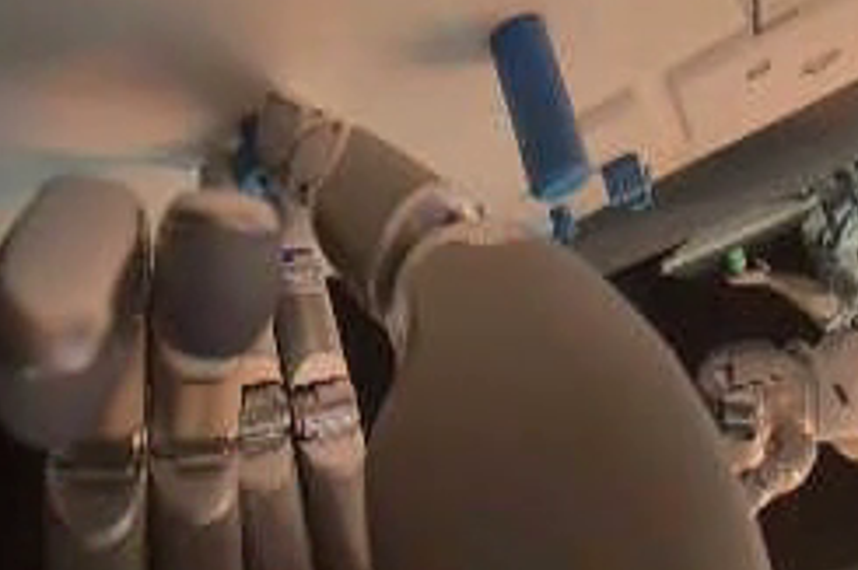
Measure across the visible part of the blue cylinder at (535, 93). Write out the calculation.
Actual span ≈ 4.0 cm
Edges: (515, 20), (565, 199)
Span in pixels = √((565 - 515)² + (199 - 20)²) = 186 px
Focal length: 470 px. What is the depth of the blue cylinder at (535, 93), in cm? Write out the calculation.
Depth = focal length · actual span / span in pixels = 470 · 4.0 / 186 = 10.1 cm
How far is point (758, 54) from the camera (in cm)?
15.8
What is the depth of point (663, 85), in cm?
18.0
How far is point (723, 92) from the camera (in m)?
0.19
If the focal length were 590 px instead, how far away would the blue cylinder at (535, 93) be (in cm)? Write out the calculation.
Depth = focal length · actual span / span in pixels = 590 · 4.0 / 186 = 12.7 cm
